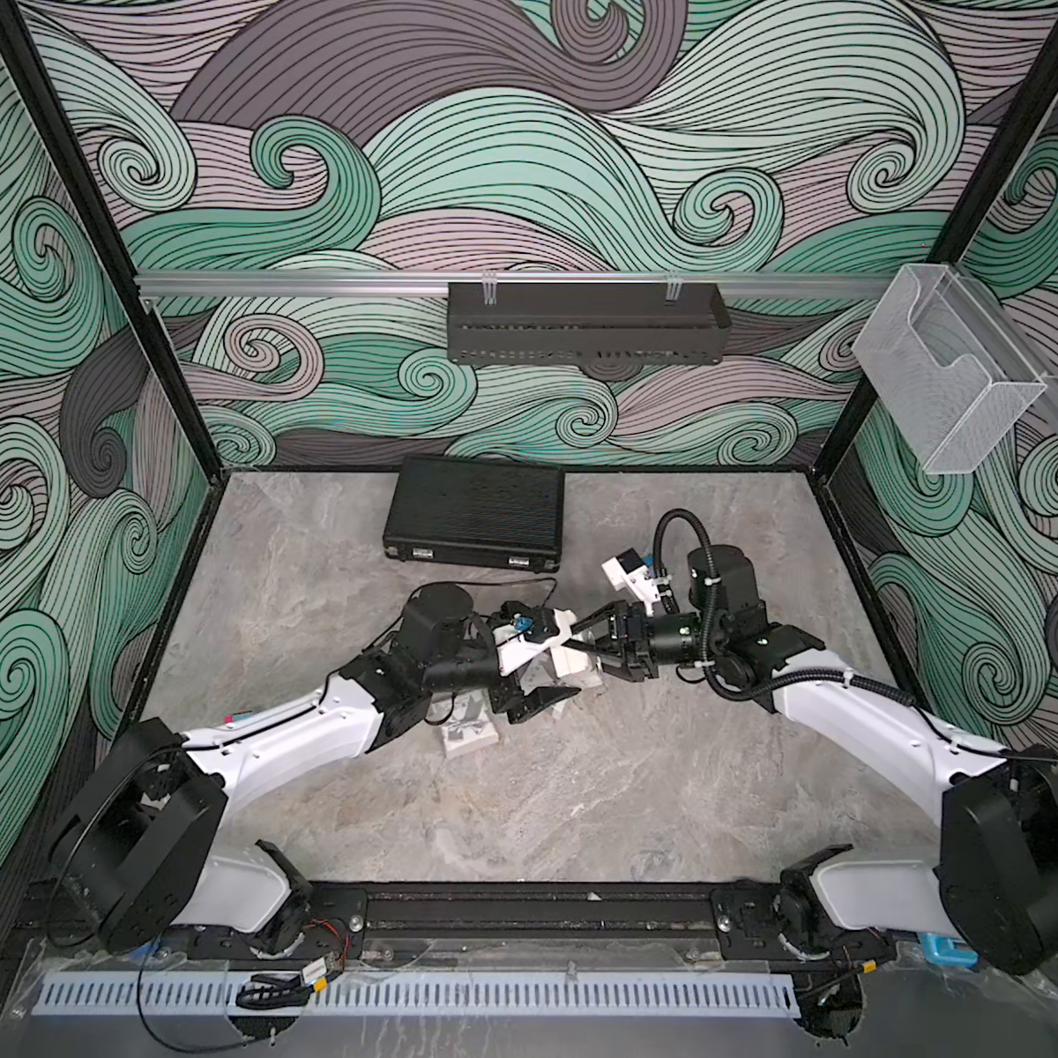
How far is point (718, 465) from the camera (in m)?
1.276
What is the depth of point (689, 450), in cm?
125.2
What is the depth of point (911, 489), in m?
1.033
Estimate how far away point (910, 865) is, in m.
0.535
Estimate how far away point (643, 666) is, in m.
0.721
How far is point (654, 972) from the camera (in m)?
0.729
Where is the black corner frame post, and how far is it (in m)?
(208, 463), 1.237 m
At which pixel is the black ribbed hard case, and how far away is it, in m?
(528, 499), 1.150 m
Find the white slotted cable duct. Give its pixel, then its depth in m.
(407, 995), 0.708 m
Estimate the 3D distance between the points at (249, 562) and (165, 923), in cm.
71.3
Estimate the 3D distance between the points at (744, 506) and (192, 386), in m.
1.022
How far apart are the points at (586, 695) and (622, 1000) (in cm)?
36.0
